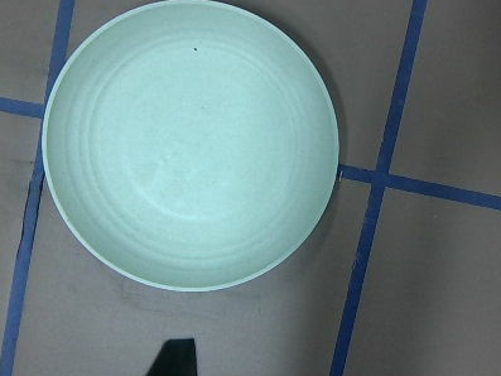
Q1. Gripper-frame vertical error to the plate seen at (191, 158)? In cm, please. Leave out the unit. Count down as positive.
A1. -1.7

Q2. Left or right of the claw is the plate seen at (191, 158)?
A2. left

Q3. How far in front of the end effector tip, along its axis, is the plate seen at (191, 158)? In cm, please. Leave out the unit.
A3. 26.8

